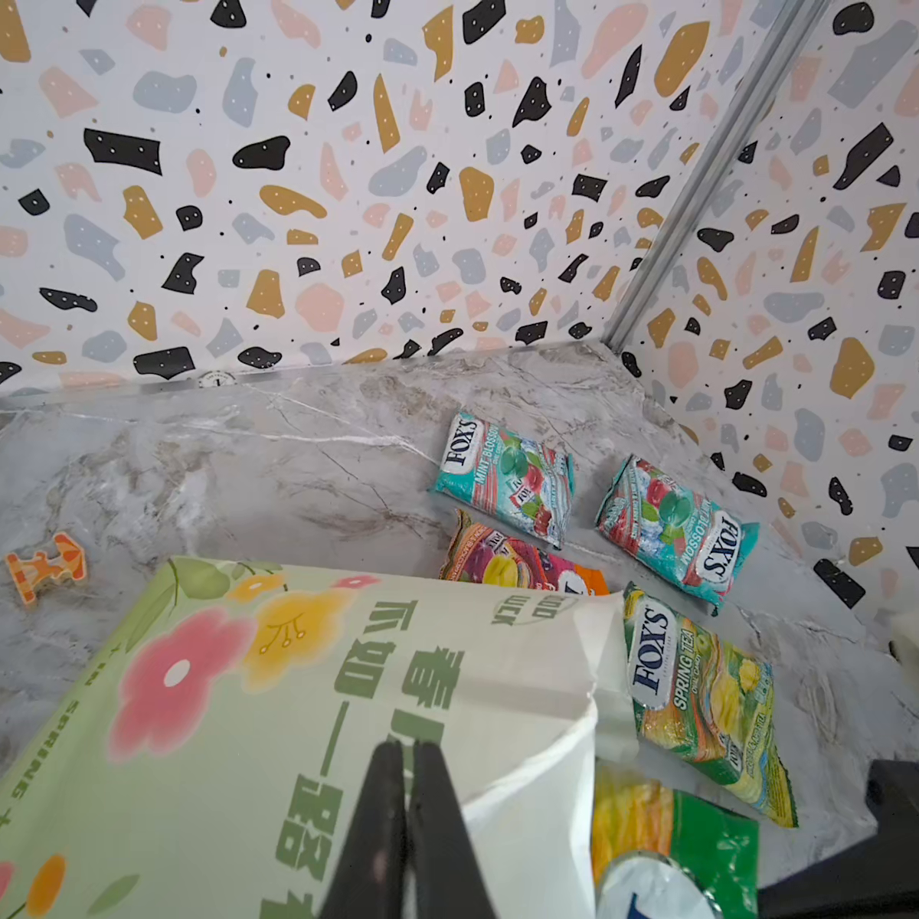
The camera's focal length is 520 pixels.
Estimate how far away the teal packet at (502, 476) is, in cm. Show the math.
Actual size ≈ 14.2 cm
Edges: (443, 452), (570, 504)
Size in the image = sqrt((570 - 443)^2 + (504 - 452)^2) = 137 px
Depth = focal length * actual size / size in the image = 520 * 14.2 / 137 = 53.9 cm
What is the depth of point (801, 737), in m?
0.459
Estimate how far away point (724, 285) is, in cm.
69.6
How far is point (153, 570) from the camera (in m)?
0.411
